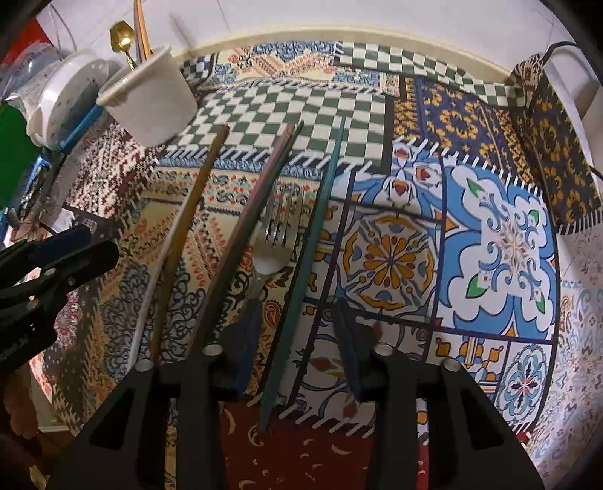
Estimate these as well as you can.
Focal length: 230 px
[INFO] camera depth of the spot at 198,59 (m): 0.240
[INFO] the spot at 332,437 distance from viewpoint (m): 0.101
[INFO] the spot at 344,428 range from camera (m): 0.102
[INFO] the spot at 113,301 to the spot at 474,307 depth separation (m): 0.042
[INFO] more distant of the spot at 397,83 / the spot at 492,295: spot at 397,83
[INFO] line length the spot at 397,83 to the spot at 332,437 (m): 0.311
